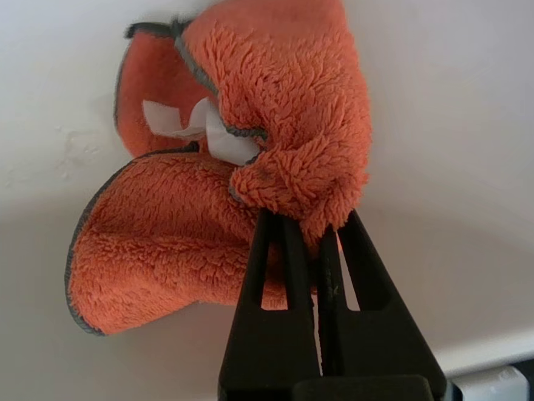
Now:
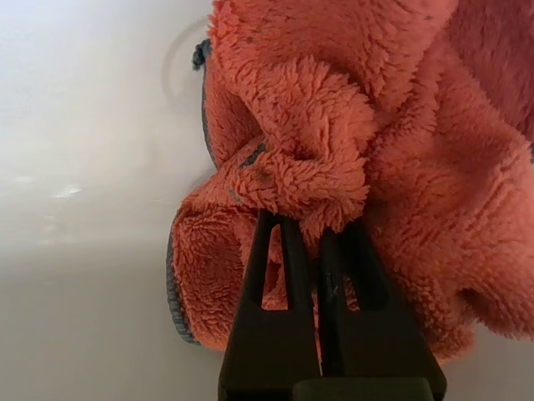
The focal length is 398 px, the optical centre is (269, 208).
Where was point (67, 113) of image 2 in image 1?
out of view
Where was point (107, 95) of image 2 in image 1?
out of view
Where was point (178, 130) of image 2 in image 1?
[23, 130]
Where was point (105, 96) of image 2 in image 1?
out of view
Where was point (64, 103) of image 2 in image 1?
out of view
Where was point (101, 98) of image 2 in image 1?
out of view
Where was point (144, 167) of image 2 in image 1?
out of view
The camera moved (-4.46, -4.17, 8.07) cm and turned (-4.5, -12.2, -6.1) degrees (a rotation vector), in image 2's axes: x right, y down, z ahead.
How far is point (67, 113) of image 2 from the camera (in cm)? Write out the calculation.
Match in image 1: out of view, so can't triangulate
Estimated depth ≈ 15.0 cm
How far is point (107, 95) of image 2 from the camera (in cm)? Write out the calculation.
Match in image 1: out of view, so can't triangulate
Estimated depth ≈ 14.8 cm
